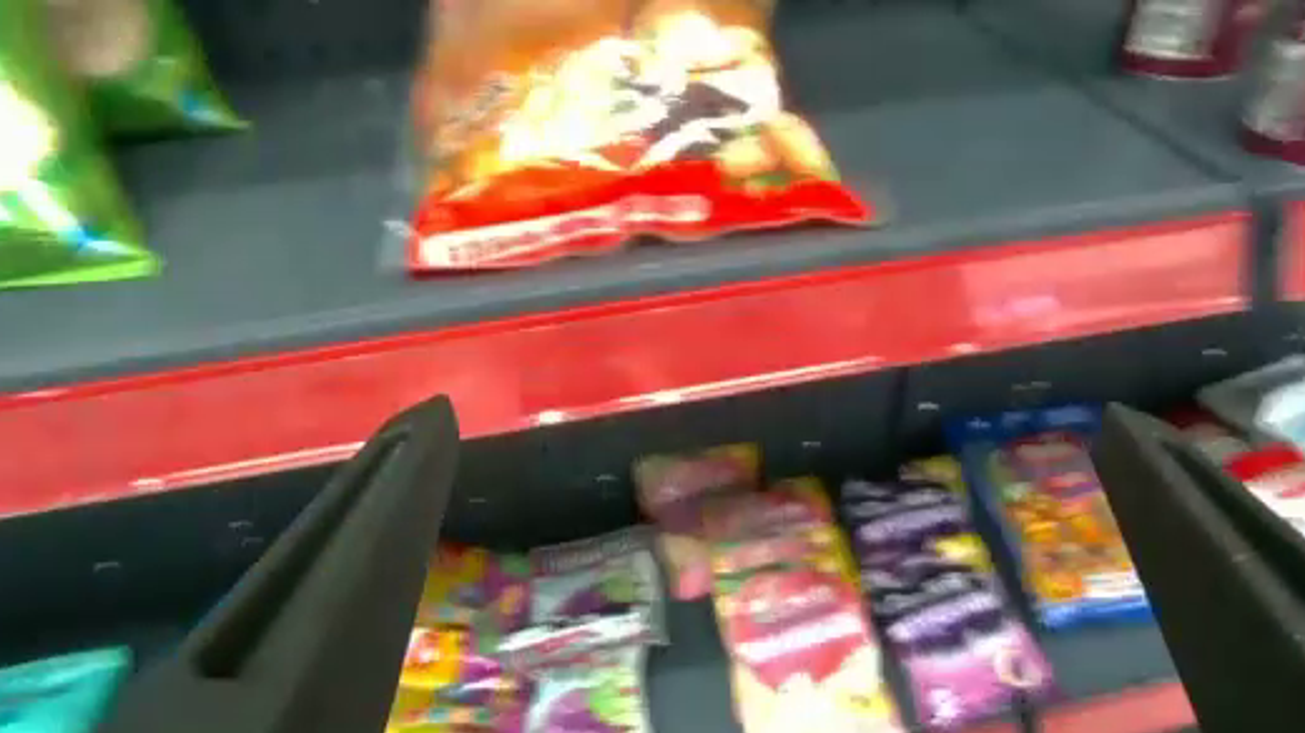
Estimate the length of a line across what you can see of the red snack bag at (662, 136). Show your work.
Real size ≈ 15.6 cm
Edges: (415, 136), (819, 136)
Apparent size = 819 − 415 = 404 px
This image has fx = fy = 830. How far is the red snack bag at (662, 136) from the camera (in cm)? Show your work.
Distance = focal length × real size / apparent size = 830 × 15.6 / 404 = 32.0 cm
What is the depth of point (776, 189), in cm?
31.8
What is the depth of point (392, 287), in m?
0.298
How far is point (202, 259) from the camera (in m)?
0.324
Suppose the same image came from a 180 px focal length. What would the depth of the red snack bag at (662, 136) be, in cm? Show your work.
Distance = focal length × real size / apparent size = 180 × 15.6 / 404 = 7.0 cm
